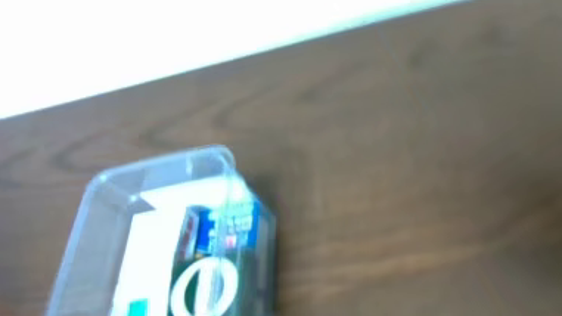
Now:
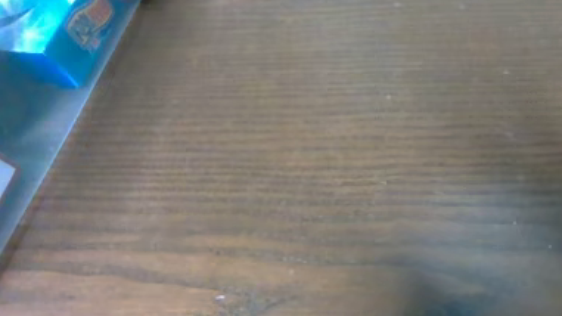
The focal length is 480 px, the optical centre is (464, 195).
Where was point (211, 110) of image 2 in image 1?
out of view
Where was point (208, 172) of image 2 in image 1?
out of view
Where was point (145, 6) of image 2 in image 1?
[275, 314]
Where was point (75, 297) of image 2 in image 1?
out of view
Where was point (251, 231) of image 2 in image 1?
out of view
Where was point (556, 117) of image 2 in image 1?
out of view
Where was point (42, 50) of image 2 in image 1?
out of view
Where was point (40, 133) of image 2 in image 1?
out of view
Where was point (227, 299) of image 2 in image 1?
out of view
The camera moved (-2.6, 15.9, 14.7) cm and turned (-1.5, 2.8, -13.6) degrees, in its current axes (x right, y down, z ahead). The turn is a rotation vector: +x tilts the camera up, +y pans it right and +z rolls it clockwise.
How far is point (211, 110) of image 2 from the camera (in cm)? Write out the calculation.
Same point in image 1: out of view, so can't triangulate
Estimated depth ~ 23.7 cm
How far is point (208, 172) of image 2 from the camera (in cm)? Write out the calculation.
Same point in image 1: out of view, so can't triangulate
Estimated depth ~ 22.0 cm
